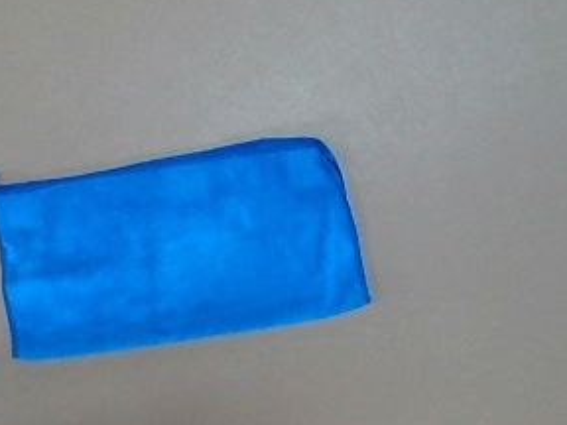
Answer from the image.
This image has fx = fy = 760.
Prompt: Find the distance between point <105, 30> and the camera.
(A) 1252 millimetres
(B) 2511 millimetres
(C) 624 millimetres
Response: (C)

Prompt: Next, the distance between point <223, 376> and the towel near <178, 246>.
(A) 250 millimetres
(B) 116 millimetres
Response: (B)

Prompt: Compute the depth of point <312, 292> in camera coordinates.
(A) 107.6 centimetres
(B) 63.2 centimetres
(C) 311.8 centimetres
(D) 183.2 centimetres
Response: (B)

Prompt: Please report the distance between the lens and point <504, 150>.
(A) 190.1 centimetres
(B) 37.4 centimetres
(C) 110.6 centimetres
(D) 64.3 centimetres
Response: (D)

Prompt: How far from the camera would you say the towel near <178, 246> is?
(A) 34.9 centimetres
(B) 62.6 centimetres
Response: (B)

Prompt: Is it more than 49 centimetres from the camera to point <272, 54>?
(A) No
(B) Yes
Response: (B)

